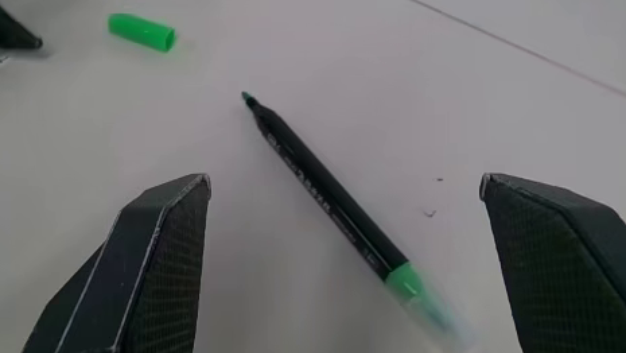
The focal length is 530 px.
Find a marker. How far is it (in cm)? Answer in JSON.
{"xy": [423, 302], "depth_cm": 18.1}
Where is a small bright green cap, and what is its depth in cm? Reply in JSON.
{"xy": [147, 33], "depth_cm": 25.2}
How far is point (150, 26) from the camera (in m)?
0.253
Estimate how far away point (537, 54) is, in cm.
28.3
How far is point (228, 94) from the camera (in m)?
0.247
